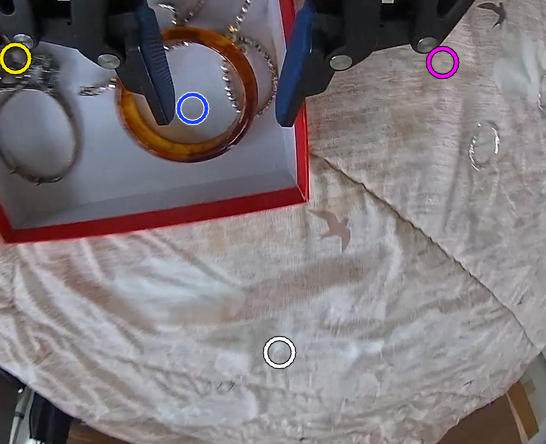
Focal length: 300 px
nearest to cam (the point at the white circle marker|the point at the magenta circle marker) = The point at the magenta circle marker.
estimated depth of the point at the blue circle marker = 15.0 cm.
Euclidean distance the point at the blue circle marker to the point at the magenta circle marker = 16.2 cm.
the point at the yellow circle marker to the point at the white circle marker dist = 36.0 cm.
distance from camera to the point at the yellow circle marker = 10.5 cm.
